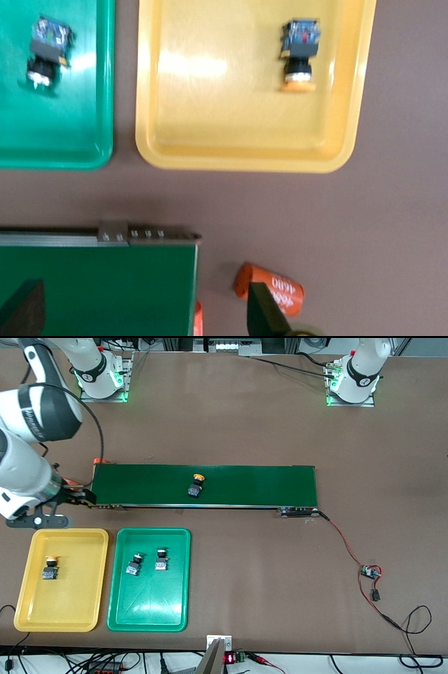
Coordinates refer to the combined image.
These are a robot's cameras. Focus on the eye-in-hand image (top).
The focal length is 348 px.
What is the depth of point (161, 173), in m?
0.430
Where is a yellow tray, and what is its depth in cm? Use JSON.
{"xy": [242, 157], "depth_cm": 41.6}
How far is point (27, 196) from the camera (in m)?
0.420
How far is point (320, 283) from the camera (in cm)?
48.3
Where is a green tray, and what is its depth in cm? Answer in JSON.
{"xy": [0, 149], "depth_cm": 40.1}
